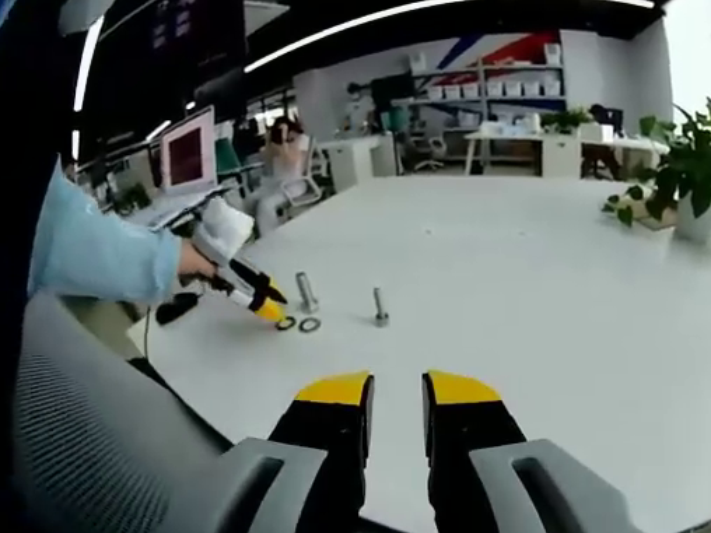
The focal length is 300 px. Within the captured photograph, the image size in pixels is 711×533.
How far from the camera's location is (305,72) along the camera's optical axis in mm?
5635

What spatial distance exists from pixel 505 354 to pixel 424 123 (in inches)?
226.87

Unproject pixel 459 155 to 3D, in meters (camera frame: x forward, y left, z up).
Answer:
(4.796, -1.840, 1.965)

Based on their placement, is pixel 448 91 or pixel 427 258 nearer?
pixel 427 258

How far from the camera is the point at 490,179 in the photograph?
1.002 metres

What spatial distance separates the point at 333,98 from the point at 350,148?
3.257 m

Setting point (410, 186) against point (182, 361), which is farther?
point (410, 186)

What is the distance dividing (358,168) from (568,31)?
183.33 inches

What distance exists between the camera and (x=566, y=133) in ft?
8.001

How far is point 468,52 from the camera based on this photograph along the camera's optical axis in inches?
167.99

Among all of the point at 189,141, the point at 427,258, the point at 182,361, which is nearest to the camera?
the point at 182,361

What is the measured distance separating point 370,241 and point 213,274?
0.397 m

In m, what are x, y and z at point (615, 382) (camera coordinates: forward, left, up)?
(0.223, -0.289, -0.145)

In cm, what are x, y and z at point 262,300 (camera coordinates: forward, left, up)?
(42.5, 13.8, -5.1)

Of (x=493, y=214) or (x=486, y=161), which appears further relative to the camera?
(x=486, y=161)

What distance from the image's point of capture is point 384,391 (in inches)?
12.63

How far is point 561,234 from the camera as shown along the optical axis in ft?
1.781

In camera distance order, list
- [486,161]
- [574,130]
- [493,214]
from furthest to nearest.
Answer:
[486,161] > [574,130] > [493,214]

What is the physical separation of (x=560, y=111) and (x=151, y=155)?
724.7cm

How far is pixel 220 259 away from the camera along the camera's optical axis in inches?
14.86

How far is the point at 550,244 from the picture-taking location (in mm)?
518

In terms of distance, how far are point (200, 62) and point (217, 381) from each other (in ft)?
2.567

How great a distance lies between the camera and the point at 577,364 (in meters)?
0.268
